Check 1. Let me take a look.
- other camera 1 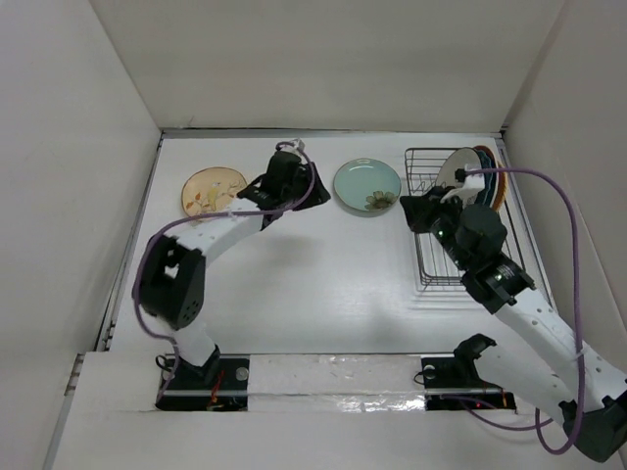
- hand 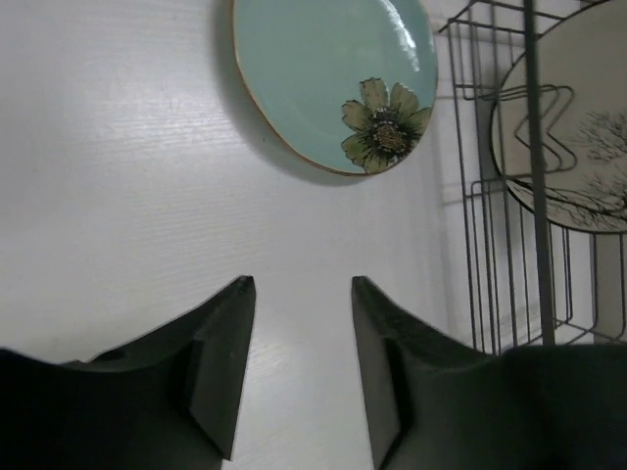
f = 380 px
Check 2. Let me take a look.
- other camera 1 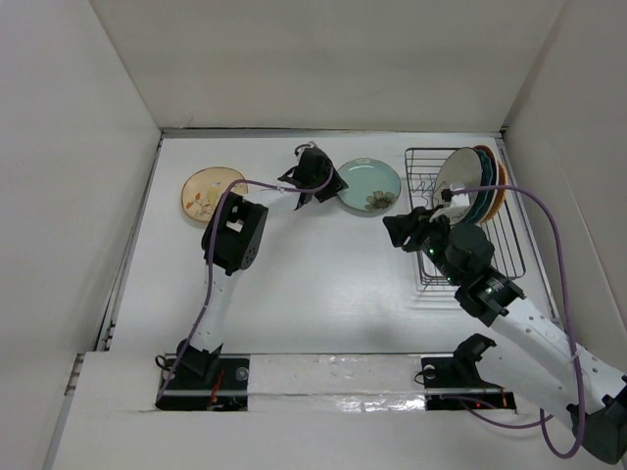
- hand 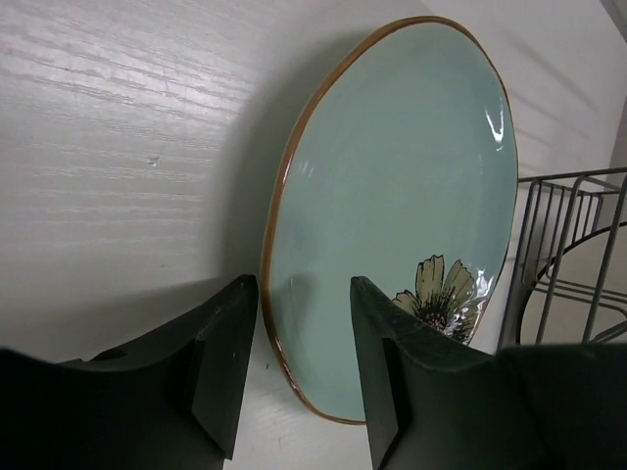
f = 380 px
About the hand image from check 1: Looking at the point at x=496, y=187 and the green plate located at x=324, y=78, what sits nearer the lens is the green plate located at x=324, y=78.
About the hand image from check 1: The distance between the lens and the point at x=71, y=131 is 225mm.
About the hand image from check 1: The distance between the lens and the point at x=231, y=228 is 279mm.
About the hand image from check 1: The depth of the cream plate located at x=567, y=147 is 376mm.
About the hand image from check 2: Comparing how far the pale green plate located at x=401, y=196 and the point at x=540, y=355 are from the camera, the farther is the pale green plate located at x=401, y=196.
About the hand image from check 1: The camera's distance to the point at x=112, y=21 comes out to 234mm.
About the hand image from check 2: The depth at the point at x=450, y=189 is 212mm.
